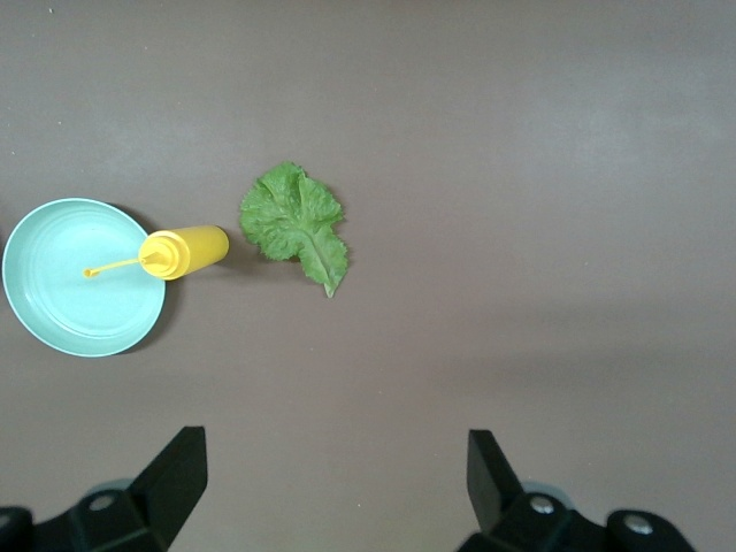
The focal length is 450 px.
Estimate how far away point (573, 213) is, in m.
0.555
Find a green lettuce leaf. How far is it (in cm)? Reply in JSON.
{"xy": [290, 212], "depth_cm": 54.5}
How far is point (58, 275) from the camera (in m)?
0.561
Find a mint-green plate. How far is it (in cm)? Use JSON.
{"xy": [100, 315], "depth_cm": 56.9}
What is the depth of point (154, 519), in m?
0.114
